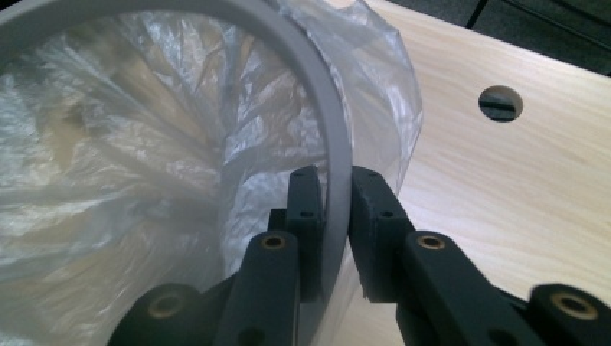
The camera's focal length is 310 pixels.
Where along the depth axis is the point at (431, 41), counting from the camera?
Options: 415 millimeters | 1440 millimeters | 223 millimeters | 773 millimeters
-> 415 millimeters
How far off is the point at (500, 268) from whoever took this picture?
Options: 325 millimeters | 467 millimeters
-> 325 millimeters
Say the depth of the point at (578, 61).
Options: 1555 millimeters | 522 millimeters | 1081 millimeters | 751 millimeters
-> 1081 millimeters
Tell me the distance between the camera and the point at (581, 120).
Options: 179 millimeters | 359 millimeters
-> 359 millimeters
Depth estimate for the point at (594, 166), please.
Options: 343 millimeters | 239 millimeters | 492 millimeters
-> 343 millimeters
At what distance from the camera does the point at (71, 160) appear?
Options: 195 millimeters | 116 millimeters | 69 millimeters | 41 millimeters
-> 195 millimeters
Taking depth into account, what's the distance between the point at (595, 250) and the point at (594, 166)?
Options: 92 millimeters | 36 millimeters | 58 millimeters
-> 92 millimeters
From this vantage point, how far off is the point at (595, 250)?
Options: 85 millimeters | 164 millimeters | 319 millimeters
-> 319 millimeters
